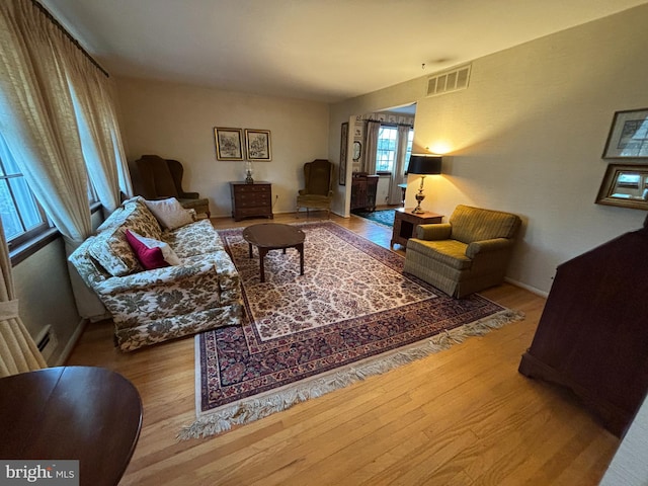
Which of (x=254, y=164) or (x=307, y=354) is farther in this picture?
(x=254, y=164)

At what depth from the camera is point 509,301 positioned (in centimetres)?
265

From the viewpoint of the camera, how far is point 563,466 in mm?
1254

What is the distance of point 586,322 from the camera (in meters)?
1.47

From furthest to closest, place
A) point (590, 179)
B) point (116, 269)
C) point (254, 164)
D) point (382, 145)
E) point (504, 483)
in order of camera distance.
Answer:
point (382, 145), point (254, 164), point (590, 179), point (116, 269), point (504, 483)

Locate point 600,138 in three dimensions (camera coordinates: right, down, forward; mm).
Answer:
(2379, -900, 2248)

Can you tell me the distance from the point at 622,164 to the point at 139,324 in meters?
3.97

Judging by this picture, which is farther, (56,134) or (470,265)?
(470,265)

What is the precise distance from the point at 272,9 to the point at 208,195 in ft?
12.6

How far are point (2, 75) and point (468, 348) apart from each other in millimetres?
3389

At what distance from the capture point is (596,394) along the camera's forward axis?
144 centimetres

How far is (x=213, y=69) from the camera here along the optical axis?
12.0ft

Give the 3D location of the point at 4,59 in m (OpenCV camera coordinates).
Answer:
(-1.77, -1.02, 1.45)

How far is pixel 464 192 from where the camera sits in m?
3.41

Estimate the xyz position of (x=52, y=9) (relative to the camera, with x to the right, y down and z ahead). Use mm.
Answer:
(-2301, -1975, 2215)

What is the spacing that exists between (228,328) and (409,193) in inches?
133

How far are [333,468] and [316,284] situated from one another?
1.75m

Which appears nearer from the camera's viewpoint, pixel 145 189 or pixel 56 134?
pixel 56 134

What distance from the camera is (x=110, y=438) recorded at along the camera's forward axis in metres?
0.66

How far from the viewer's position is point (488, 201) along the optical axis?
10.3 ft

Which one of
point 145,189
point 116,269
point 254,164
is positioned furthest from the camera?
point 254,164

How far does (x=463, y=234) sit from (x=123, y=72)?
5360mm

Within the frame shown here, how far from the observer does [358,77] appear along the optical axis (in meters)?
3.83
